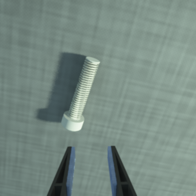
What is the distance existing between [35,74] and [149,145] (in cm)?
12.7

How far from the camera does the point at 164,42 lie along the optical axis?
0.162m

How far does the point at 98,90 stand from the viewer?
179 millimetres

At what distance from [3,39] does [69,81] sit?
0.061 m

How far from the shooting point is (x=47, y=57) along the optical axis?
0.167 m

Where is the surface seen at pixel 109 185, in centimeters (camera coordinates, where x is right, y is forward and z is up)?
(1.3, 22.5, -9.6)

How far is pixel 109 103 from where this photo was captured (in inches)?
7.24

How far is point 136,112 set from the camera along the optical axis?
18.8cm

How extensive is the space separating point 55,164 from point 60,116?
0.058m

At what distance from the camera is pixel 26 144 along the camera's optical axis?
7.99 inches

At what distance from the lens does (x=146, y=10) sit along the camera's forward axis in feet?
0.499

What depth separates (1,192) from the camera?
0.231 metres

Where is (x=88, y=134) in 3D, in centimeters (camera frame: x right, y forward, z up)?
(-0.9, 19.8, -3.5)

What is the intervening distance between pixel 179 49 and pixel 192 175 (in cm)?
13.9

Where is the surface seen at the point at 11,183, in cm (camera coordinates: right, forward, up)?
(-9.5, 22.5, -9.3)

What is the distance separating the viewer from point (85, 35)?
16.0cm
